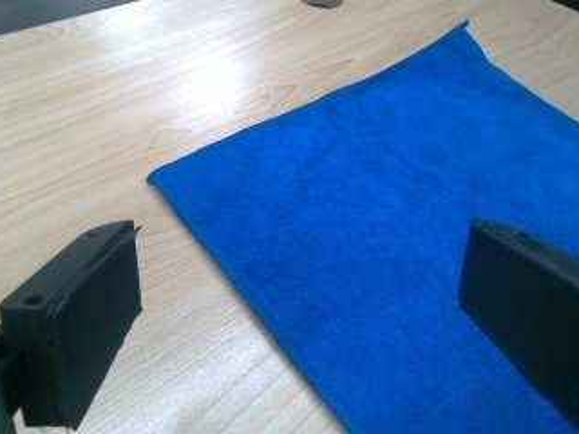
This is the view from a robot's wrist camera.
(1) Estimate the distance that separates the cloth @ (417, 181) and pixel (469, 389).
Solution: 129 millimeters.
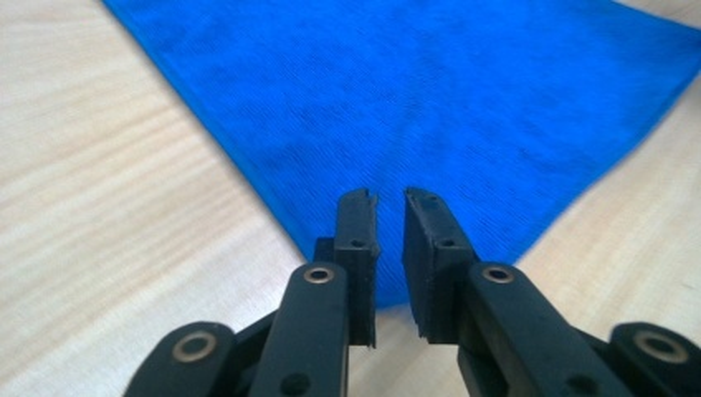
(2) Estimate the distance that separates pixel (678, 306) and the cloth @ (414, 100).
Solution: 154 millimeters.
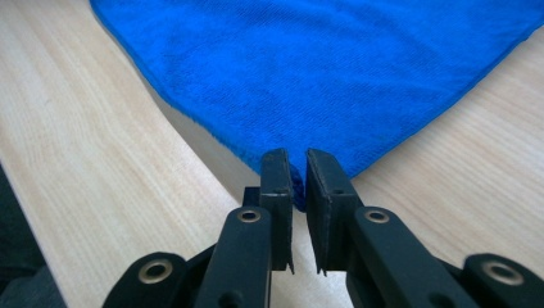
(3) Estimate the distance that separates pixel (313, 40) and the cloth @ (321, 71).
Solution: 32 millimeters.
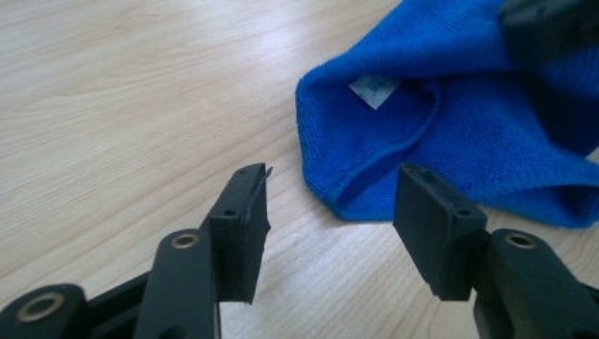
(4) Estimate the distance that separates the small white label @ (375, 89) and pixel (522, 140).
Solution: 68 millimeters.
